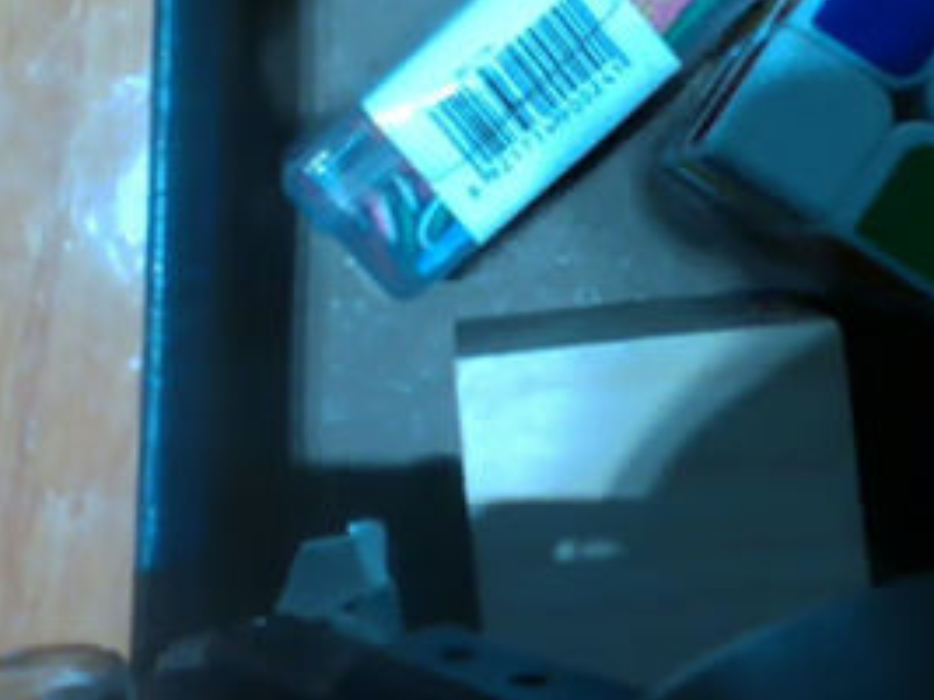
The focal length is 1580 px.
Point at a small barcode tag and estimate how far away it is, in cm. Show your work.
Pixel: (543, 61)
Opposite edges: (460, 11), (585, 152)
Span in the image = √((585 - 460)² + (152 - 11)²) = 188 px
True span ≈ 2.5 cm
Distance from the camera = focal length · true span / span in the image = 1580 · 2.5 / 188 = 21.0 cm
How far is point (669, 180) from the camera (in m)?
0.25
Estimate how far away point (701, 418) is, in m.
0.20
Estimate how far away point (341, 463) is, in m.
0.26
